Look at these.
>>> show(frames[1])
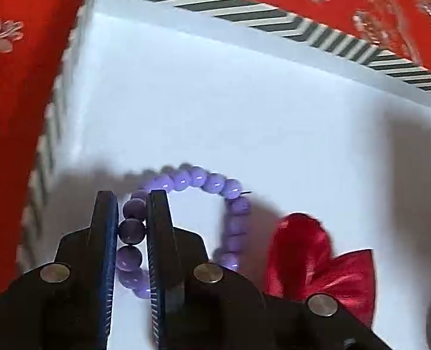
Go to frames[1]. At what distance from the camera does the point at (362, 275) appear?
17cm
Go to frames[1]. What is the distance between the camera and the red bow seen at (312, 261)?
16cm
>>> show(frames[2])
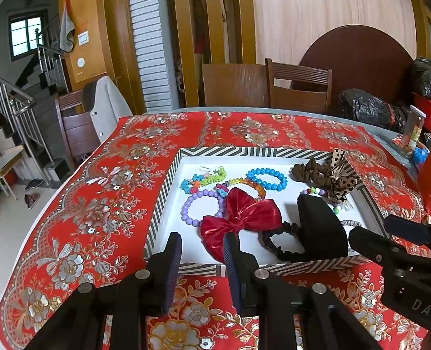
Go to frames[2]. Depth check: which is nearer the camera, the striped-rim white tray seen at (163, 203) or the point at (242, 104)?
the striped-rim white tray seen at (163, 203)
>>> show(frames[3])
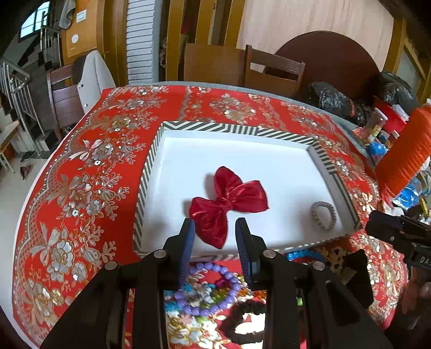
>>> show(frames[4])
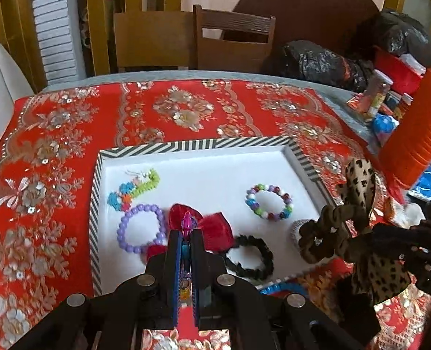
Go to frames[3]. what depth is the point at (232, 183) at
22cm
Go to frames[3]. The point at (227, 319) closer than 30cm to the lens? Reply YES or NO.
YES
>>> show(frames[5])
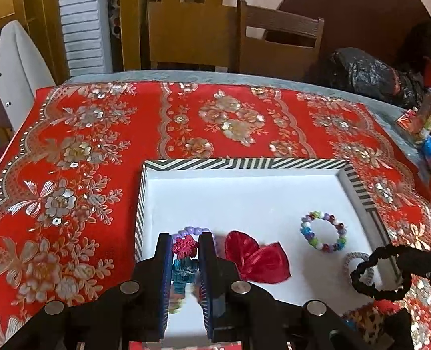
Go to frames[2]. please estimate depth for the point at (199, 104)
114cm
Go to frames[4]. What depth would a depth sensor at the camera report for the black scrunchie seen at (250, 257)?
27cm
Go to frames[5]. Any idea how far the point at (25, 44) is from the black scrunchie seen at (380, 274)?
109cm
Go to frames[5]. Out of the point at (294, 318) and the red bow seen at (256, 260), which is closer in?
the point at (294, 318)
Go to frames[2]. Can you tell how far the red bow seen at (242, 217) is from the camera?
24cm
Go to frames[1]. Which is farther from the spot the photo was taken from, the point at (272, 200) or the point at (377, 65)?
the point at (377, 65)
